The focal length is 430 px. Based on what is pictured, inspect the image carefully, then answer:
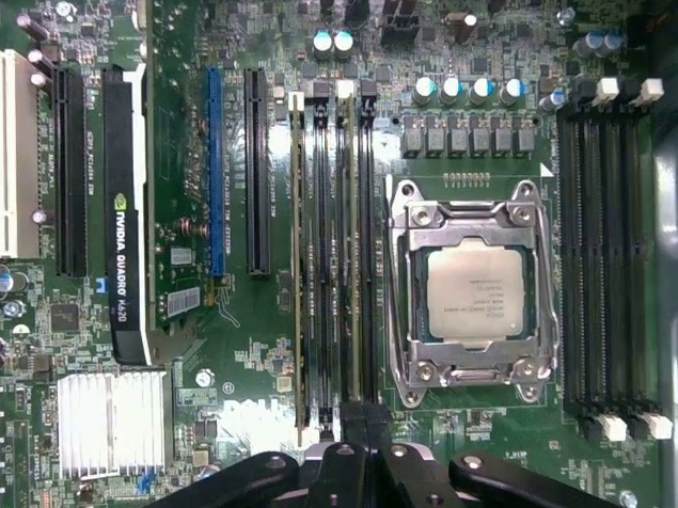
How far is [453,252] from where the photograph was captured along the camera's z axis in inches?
7.39

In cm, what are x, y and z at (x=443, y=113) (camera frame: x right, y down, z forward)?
(4.8, -6.5, 19.6)

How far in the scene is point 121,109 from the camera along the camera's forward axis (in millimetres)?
120

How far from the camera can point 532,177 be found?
19.8 centimetres

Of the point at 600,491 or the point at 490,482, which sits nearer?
the point at 490,482

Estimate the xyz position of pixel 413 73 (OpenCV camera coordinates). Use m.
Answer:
(0.034, -0.083, 0.196)

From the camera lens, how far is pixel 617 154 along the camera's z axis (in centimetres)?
19.6

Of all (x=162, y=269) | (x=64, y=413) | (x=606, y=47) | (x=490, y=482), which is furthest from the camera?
(x=606, y=47)

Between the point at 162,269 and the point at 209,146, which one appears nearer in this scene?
the point at 162,269

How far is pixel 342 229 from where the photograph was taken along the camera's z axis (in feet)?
0.625

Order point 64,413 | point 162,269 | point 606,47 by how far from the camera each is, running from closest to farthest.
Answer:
point 162,269, point 64,413, point 606,47

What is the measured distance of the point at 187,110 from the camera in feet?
0.488

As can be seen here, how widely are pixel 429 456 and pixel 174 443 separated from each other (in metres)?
0.127

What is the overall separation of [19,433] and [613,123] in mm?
301

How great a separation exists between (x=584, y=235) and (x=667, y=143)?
0.058 m

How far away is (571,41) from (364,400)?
19.4cm

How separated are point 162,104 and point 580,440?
8.78 inches

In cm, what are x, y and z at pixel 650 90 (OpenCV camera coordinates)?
(13.4, -7.1, 18.2)

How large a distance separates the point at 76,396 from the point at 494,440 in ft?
0.606

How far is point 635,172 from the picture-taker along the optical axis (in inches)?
7.74

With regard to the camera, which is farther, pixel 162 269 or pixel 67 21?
pixel 67 21

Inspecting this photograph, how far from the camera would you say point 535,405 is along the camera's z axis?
0.195m

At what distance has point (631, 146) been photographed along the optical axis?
19.6cm
